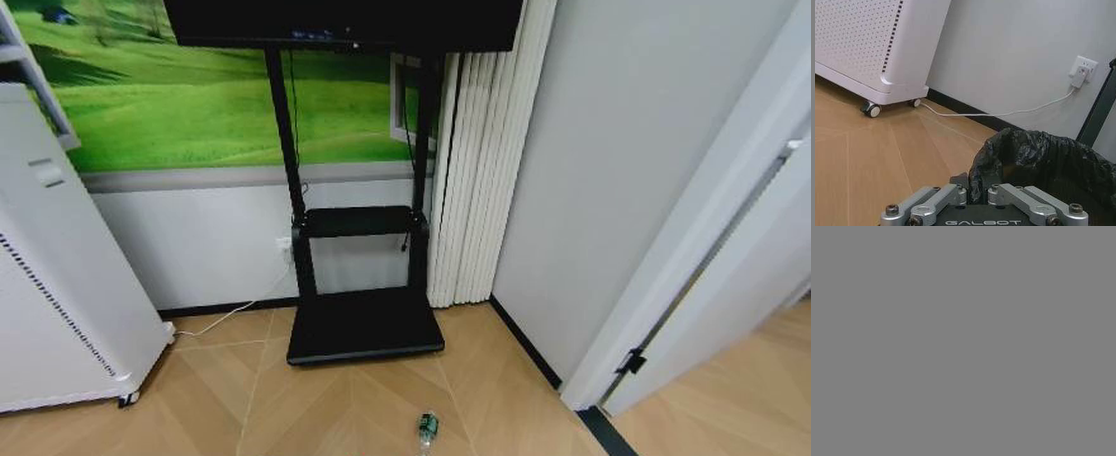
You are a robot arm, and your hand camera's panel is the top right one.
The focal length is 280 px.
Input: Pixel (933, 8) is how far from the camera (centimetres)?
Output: 97.6 cm
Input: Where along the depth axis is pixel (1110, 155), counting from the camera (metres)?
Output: 1.131 m
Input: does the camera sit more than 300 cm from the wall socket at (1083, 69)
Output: no
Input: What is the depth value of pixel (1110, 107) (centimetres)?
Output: 85.3 cm
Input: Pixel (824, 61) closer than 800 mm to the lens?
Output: no
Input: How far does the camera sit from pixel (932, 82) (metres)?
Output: 1.377 m
